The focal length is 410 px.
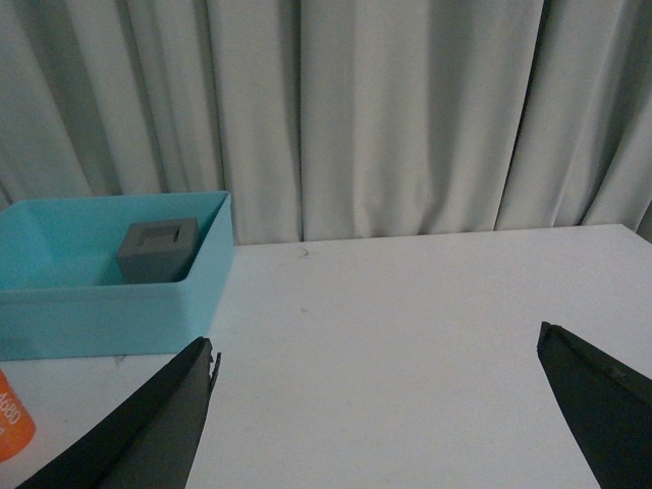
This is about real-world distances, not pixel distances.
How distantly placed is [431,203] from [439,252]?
85 millimetres

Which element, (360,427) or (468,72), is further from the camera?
(468,72)

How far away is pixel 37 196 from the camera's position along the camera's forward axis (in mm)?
605

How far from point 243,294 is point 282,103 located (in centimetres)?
27.2

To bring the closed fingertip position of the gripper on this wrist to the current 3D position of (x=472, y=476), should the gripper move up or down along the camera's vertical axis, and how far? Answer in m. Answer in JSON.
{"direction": "down", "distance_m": 0.167}

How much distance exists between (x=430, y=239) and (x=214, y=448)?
0.458 metres

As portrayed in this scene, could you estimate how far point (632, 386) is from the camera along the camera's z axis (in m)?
0.075

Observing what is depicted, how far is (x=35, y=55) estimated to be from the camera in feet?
1.668

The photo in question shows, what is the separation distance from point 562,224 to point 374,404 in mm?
513

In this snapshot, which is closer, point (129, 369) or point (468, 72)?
point (129, 369)

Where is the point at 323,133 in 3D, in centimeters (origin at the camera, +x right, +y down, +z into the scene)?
(-0.4, -16.4, 57.7)

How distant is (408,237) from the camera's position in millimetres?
682

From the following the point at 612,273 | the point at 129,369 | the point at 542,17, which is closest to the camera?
the point at 129,369

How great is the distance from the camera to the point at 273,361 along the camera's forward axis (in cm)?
45.2

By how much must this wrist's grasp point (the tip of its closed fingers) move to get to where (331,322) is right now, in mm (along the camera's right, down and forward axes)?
(-2, 68, 405)

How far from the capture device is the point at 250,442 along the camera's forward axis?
0.366 m

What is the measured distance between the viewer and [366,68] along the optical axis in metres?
0.534

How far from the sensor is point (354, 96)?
21.55 inches

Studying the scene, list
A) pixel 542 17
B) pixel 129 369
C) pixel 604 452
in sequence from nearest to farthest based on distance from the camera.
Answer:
pixel 604 452 → pixel 129 369 → pixel 542 17

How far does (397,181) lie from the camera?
636 millimetres

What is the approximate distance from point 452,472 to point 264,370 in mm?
209

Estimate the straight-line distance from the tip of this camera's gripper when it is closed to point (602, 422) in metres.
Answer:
0.053

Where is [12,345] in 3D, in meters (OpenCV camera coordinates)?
(-0.351, 0.108, 0.449)

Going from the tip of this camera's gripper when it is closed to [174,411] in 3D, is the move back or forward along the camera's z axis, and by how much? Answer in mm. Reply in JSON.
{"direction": "back", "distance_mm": 21}

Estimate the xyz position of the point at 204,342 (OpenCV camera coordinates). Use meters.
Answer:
(-0.029, 0.022, 0.095)

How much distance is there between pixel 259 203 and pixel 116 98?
238mm
